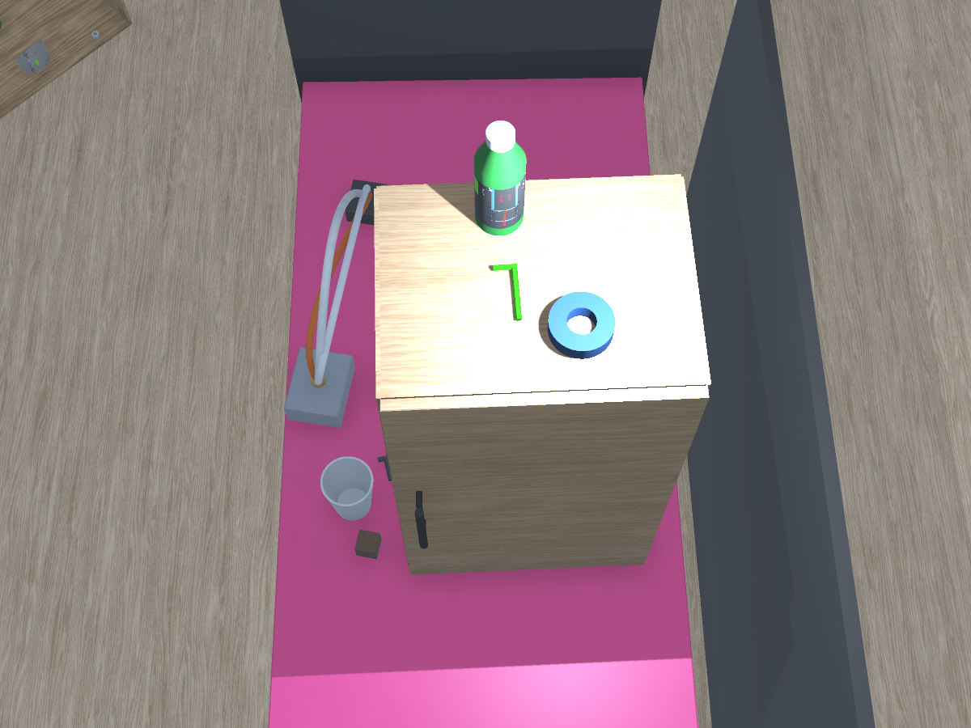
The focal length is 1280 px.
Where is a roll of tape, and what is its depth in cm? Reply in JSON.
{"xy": [586, 309], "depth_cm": 135.6}
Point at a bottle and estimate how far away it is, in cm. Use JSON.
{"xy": [499, 180], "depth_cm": 131.6}
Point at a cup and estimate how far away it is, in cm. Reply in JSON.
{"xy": [348, 487], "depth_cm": 192.5}
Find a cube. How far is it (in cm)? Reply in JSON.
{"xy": [367, 543], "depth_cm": 186.4}
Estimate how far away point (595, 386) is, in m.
1.34
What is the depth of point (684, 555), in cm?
259.9
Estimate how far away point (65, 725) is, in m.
2.45
